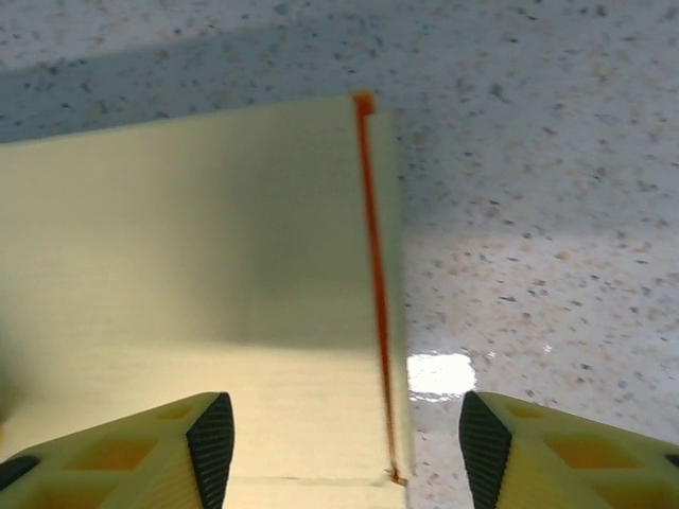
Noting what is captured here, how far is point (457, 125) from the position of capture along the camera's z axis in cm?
13.2

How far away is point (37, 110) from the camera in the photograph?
0.15 meters

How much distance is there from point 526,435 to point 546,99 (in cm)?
10.3

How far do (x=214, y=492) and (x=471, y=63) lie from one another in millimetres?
133

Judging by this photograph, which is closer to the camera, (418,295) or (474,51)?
(474,51)

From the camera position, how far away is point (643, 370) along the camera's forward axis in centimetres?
14.4

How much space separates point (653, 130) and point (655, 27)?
0.095 ft

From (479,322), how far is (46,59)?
177 millimetres

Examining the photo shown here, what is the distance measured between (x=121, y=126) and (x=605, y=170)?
6.39 inches

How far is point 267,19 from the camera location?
131mm

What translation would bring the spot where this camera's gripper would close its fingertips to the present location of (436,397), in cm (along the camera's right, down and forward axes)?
(3.4, 1.7, 6.3)

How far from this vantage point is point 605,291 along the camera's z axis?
0.456 ft

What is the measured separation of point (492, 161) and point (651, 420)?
11.0 centimetres

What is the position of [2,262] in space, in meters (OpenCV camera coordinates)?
(-0.093, 0.001, 0.113)

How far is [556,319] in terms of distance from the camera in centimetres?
14.3

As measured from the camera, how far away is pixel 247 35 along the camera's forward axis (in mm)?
133

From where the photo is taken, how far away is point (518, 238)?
13.8cm

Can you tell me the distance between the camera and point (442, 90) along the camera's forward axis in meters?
0.13

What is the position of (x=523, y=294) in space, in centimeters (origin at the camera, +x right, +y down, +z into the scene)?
(6.3, 1.2, 14.2)

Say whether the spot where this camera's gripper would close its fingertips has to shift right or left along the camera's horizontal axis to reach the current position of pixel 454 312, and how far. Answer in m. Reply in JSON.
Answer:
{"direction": "right", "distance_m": 0.039}

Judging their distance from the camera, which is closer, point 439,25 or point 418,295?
point 439,25

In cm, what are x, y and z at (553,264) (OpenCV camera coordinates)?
(7.1, 0.2, 13.9)

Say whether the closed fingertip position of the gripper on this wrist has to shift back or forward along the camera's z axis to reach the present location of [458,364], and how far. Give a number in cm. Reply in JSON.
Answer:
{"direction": "forward", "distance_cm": 5.8}

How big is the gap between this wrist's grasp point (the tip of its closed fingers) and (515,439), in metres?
0.04
